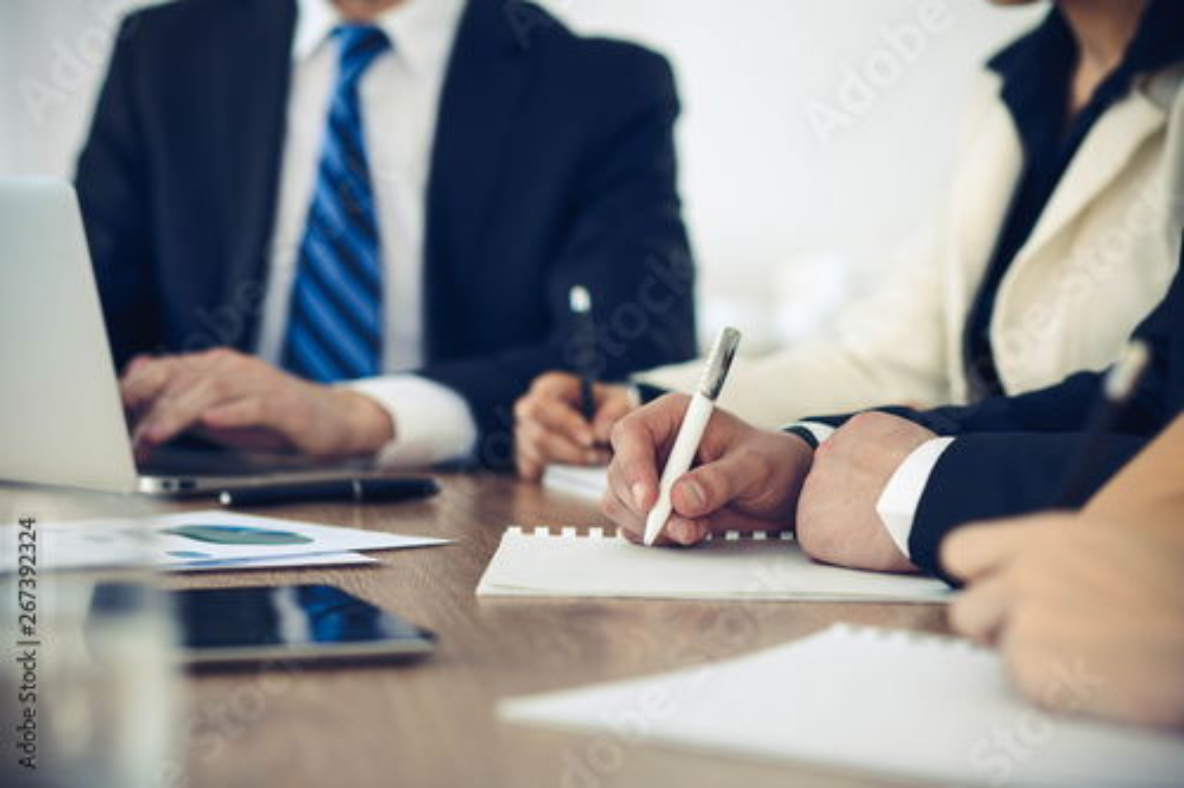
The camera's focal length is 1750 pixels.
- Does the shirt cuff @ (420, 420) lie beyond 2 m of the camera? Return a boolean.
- False
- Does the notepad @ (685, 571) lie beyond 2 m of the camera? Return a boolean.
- False
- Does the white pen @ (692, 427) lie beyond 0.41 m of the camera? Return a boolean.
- True
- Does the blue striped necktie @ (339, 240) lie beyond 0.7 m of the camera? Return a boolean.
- True
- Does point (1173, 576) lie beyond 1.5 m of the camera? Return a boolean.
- False
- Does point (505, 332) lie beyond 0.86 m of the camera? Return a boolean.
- True
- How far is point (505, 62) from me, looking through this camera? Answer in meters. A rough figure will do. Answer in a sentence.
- In this image, the depth of point (505, 62) is roughly 1.6 m.
